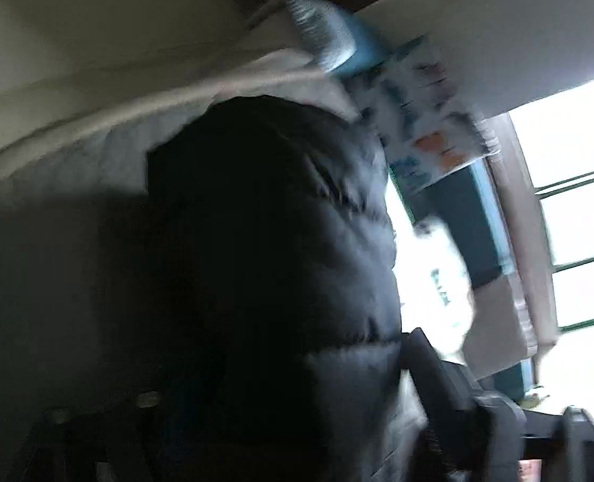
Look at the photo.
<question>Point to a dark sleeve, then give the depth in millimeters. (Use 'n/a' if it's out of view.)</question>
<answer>[293, 276], 83mm</answer>
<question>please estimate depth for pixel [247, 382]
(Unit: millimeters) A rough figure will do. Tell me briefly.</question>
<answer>79mm, roughly.</answer>
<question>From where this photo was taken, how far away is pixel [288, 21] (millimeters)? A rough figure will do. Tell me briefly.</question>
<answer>744mm.</answer>
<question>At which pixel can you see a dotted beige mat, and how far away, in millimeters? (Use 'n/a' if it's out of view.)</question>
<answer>n/a</answer>
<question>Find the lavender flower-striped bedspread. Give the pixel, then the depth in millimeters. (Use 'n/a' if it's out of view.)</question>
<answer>n/a</answer>
